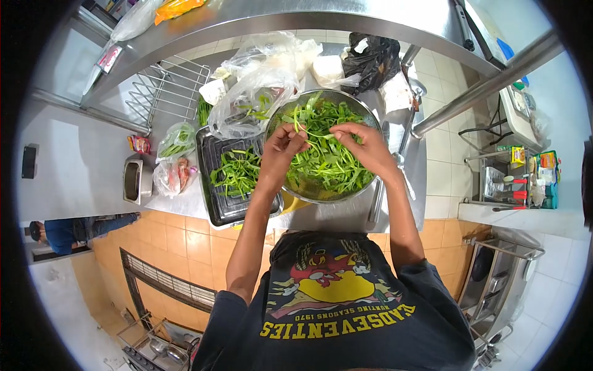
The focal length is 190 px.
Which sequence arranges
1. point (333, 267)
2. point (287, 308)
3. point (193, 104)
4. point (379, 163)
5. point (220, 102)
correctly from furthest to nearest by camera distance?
point (193, 104), point (220, 102), point (333, 267), point (379, 163), point (287, 308)

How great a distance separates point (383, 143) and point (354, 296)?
26.8 centimetres

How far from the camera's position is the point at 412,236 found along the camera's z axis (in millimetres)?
323

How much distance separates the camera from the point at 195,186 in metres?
0.605

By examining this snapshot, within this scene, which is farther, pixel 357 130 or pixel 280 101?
pixel 280 101

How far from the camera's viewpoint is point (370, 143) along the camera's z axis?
1.016ft

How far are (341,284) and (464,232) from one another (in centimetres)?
178.1

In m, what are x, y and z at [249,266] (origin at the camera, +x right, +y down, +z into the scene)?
(-0.118, 0.164, 0.348)

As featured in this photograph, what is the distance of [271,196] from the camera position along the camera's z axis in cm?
34.9

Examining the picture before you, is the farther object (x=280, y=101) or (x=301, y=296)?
(x=280, y=101)

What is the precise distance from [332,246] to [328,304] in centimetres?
20.7

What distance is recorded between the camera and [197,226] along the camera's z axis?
148.4 cm

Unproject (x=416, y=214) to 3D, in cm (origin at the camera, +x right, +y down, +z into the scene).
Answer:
(36.7, 10.1, 55.8)

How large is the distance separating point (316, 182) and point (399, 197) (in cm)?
27.5

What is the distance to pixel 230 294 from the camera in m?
0.307

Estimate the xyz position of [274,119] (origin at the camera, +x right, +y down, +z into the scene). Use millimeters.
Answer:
(-87, -175, 480)

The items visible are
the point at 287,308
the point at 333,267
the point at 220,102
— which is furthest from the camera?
the point at 220,102

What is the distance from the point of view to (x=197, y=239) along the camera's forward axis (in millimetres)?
1493

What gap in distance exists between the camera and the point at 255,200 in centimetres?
33.6

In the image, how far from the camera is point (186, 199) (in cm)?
60.4

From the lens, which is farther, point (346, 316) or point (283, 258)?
point (283, 258)

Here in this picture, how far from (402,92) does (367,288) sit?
1.795 ft

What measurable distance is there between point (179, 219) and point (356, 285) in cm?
179.3
